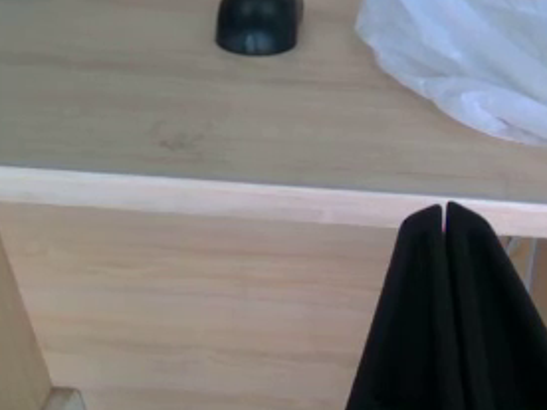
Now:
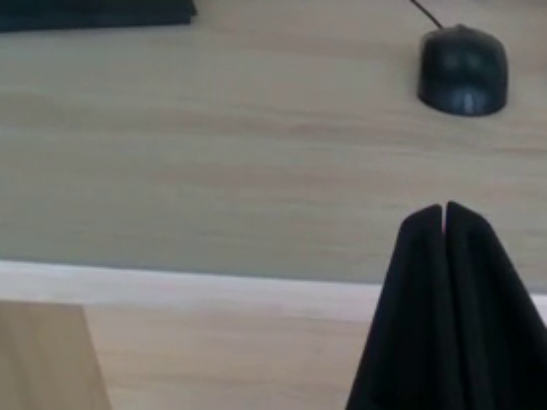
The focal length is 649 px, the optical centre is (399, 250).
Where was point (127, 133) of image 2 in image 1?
out of view
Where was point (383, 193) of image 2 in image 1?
[135, 111]
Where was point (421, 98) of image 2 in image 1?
[216, 40]
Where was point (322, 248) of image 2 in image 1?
[52, 148]
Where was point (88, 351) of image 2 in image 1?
[19, 314]
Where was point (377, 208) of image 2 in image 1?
[121, 122]
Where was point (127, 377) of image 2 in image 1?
[61, 341]
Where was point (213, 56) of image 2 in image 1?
[49, 8]
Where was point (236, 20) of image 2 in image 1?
out of view
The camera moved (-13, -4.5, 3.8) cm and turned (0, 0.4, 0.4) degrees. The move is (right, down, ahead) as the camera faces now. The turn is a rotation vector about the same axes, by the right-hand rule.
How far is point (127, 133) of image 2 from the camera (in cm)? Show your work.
Match in image 1: out of view, so can't triangulate
Depth by eye ≈ 31.8 cm
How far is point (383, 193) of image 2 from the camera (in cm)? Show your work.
Match in image 1: (135, 111)
Lens distortion: small
With the camera's turn undone = (135, 111) rotated by (0, -0.4, -0.4) degrees = (129, 112)
Disparity in x = 129 - 383 = -254 px
Pixels from centre = 129 - 399 = -270 px
Depth = (focal length × move right - pixels from centre × move ahead) / disparity = (649 × (-13) - (-270) × 3.8) / (-254) = (-8437 - (-1026)) / (-254) = -7411 / (-254) = 29.2 cm
